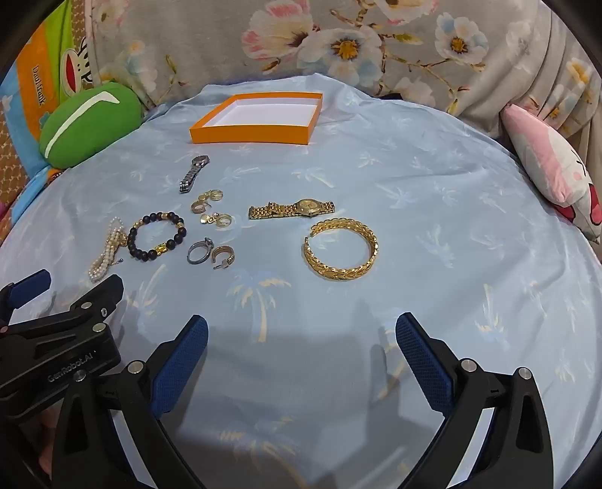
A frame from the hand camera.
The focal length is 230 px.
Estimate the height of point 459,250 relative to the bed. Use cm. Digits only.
0.0

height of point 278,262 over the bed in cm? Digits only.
0.0

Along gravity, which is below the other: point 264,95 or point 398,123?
point 398,123

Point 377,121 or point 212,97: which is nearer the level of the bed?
point 377,121

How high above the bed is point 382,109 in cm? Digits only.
3.4

